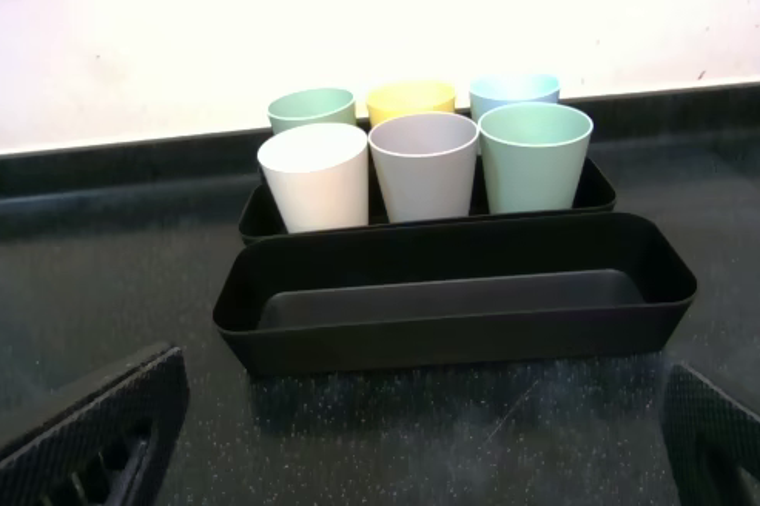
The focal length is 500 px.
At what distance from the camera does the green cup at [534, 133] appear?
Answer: 38.5 centimeters.
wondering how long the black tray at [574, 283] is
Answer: 27.1 centimeters.
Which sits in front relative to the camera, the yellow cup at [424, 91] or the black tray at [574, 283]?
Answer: The black tray.
